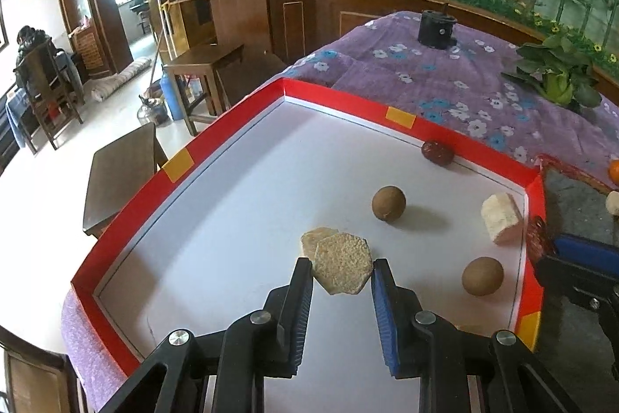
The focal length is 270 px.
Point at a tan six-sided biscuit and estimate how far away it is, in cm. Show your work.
Position in the image: (343, 266)
Edge pixels: (313, 263), (372, 263)
Apparent size = 372 − 313 = 59 px
True size ≈ 2.5 cm
Distance = focal length × true size ÷ apparent size = 270 × 2.5 ÷ 59 = 11.4 cm
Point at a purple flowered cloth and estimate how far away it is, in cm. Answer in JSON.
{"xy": [437, 70], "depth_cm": 34.1}
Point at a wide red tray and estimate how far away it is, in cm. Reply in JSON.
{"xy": [239, 109], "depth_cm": 21.7}
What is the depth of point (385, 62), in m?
0.341
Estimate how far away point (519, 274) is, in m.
0.154
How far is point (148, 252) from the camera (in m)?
0.153
